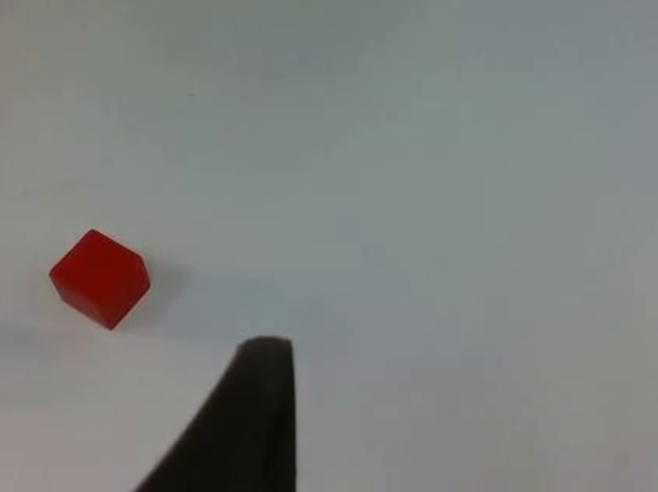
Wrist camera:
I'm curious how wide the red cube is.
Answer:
3.9 centimetres.
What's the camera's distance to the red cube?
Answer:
41.4 centimetres.
